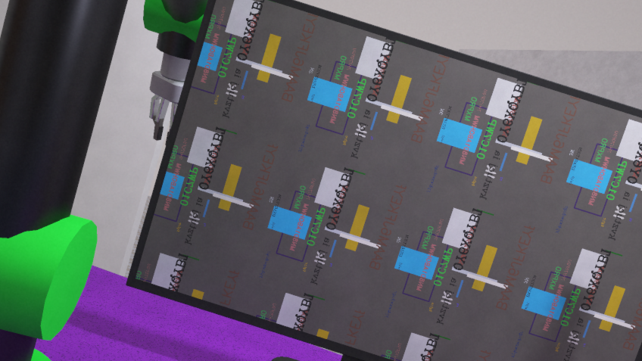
Input: Okay, the spot at (335,355) versus the spot at (57,294): which one's closer to the camera? Return JSON.
Output: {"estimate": "spot at (57,294)"}
Input: Which is the far one, the spot at (259,9) or the spot at (67,304)? Return JSON.
Output: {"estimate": "spot at (259,9)"}
Input: How far back from the lens is the spot at (425,328) in centimeters? Return JSON.
Output: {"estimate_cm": 61.8}
Input: Estimate how far from the lens the spot at (85,259) is. (in centimeters) Return JSON.
Output: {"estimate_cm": 46.5}
Input: distance camera the spot at (388,43)
(in centimeters) Return JSON.
Output: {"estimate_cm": 59.6}
